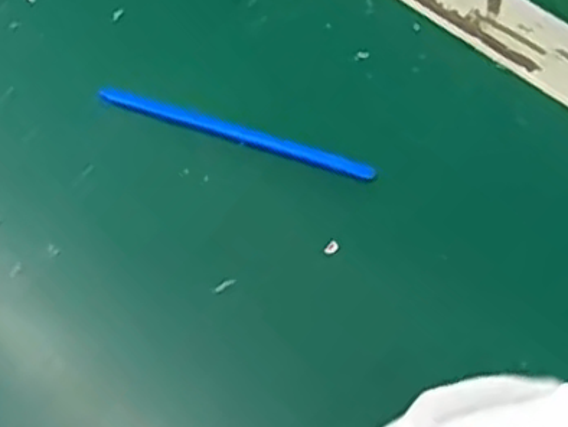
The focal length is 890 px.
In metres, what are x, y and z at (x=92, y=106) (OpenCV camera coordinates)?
(-0.091, -0.051, 0.417)

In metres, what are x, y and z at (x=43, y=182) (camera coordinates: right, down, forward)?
(-0.107, -0.014, 0.393)

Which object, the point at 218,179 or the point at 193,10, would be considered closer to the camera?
the point at 218,179

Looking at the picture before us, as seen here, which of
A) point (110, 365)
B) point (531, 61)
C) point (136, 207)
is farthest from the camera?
point (531, 61)

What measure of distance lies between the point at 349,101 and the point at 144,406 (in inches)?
6.58

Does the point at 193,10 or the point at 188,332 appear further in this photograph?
the point at 193,10

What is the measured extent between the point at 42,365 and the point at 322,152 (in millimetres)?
151

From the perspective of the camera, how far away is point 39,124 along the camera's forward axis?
0.41 meters

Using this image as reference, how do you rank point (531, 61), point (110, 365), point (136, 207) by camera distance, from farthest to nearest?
point (531, 61)
point (136, 207)
point (110, 365)

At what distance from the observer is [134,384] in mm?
346

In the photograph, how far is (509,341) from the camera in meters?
0.36

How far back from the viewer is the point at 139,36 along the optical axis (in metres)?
0.44

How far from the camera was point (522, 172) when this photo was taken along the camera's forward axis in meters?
0.40

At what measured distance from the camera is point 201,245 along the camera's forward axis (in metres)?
0.37

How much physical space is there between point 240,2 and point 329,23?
0.157 ft

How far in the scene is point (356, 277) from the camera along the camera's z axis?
36.8cm

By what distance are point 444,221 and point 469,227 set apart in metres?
0.01

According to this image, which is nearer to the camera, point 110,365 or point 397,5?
point 110,365

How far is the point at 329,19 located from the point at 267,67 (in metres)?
0.04

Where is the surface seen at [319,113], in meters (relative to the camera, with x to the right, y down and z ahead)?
(0.016, -0.046, 0.412)

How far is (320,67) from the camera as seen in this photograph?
425 millimetres

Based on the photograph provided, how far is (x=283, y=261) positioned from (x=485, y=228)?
0.281 feet

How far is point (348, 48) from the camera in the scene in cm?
42.9
